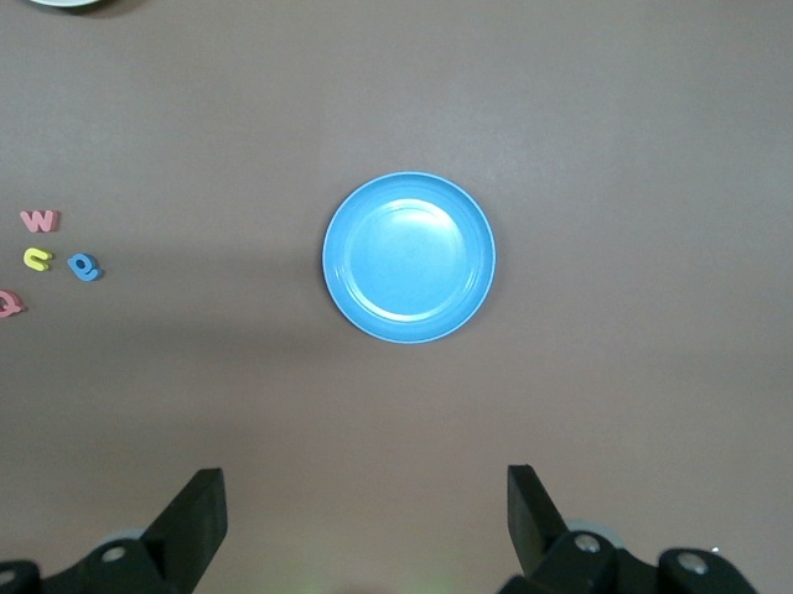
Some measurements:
**Question:** Quick sanity check: is the blue plate at <410, 256> closer than 18 cm to the end effector tips? Reply YES or NO.
**Answer:** NO.

